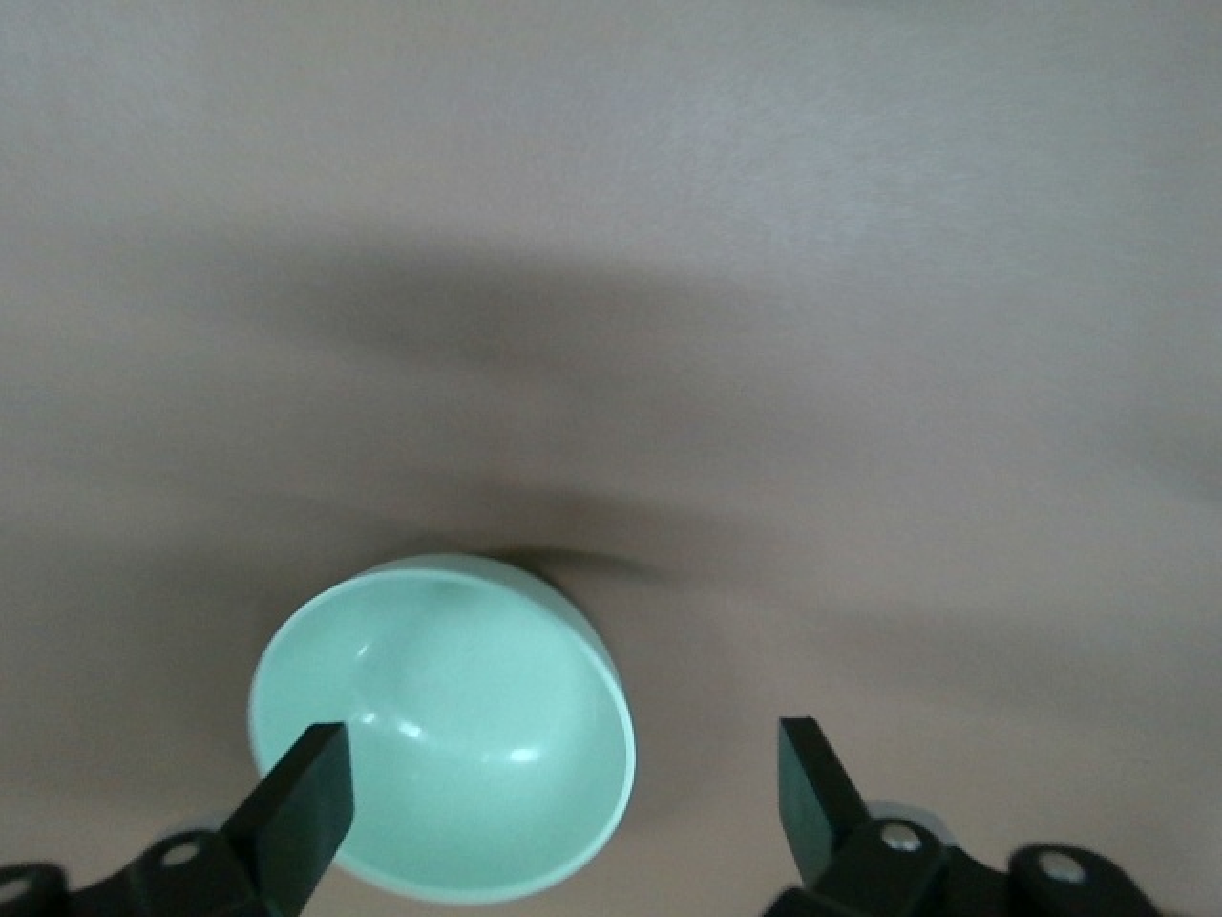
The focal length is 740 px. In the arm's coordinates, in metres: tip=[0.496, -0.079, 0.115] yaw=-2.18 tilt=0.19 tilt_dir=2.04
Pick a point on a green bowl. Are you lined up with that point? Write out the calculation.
Green bowl: pixel (472, 686)
Going straight down, the gripper lands at: (612, 533)
Error right in the picture ≈ -0.056 m
Error up in the picture ≈ -0.065 m
Picture right, in the arm's axes = (cos(yaw), sin(yaw)) = (cos(-2.18), sin(-2.18)) = (-0.572, -0.820)
Picture up, in the arm's axes = (-sin(yaw), cos(yaw)) = (0.820, -0.572)
Move = error right × picture right + error up × picture up = -0.056 × (-0.572, -0.820) + (-0.065) × (0.820, -0.572) = (-0.021, 0.083) m
Goal = tip + move = (0.496, -0.079) + (-0.021, 0.083) = (0.475, 0.004) m
Distance to move = √((-0.021)² + 0.083²) = 0.086 m
Lined up (within 0.02 m)? 0.086 ≥ 0.02, so no
